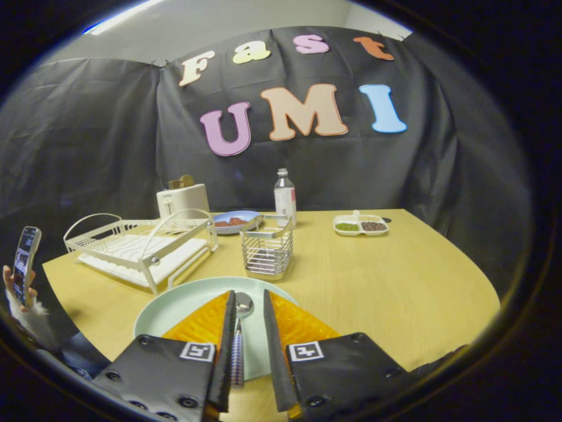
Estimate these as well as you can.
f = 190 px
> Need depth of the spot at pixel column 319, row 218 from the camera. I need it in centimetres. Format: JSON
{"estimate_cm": 64.2}
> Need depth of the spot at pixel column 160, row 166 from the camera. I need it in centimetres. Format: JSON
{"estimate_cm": 99.5}
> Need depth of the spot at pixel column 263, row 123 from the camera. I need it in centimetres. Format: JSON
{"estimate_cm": 80.0}
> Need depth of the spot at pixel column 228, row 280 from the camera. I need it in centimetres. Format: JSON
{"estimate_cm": 25.2}
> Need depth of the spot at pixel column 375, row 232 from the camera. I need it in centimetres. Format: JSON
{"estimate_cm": 45.5}
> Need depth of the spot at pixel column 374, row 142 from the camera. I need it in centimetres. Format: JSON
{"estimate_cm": 68.5}
